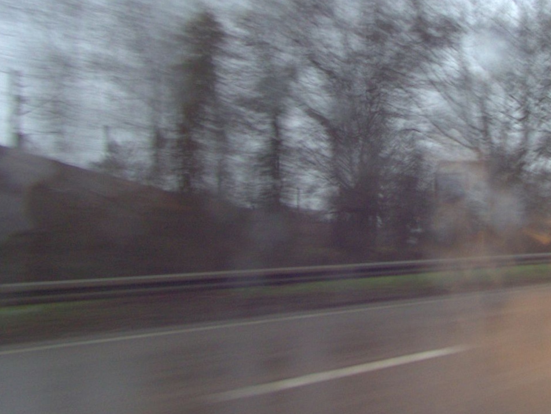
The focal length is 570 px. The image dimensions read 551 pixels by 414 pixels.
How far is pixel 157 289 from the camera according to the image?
10067mm

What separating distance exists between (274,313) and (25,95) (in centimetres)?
661

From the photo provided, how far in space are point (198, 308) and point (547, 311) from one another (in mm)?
6078

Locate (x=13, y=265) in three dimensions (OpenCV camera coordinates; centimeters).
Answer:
(-486, 107, 1177)

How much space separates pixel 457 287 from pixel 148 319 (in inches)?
283

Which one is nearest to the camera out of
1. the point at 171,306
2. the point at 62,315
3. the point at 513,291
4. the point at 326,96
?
the point at 62,315

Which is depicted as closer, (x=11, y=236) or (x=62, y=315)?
(x=62, y=315)

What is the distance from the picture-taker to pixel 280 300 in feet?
36.1

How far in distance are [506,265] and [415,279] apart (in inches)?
146

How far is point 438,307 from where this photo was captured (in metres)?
10.3

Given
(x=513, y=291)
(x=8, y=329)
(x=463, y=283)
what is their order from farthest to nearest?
(x=463, y=283) > (x=513, y=291) > (x=8, y=329)

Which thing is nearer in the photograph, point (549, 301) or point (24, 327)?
point (24, 327)

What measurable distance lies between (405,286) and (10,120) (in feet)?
28.1

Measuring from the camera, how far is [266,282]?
11203 millimetres

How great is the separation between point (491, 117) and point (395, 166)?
6.44 metres

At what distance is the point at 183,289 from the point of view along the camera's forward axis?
33.7ft

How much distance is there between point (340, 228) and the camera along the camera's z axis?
18.2 m

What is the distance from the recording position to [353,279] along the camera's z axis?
14680mm

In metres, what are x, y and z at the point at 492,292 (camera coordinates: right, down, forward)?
(4.91, 1.86, 12.39)

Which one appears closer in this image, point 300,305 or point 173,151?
point 300,305

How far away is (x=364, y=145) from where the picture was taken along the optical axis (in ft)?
54.9

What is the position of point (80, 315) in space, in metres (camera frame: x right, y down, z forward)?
(-2.94, 1.61, 9.39)

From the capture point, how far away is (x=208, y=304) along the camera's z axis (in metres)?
10.4
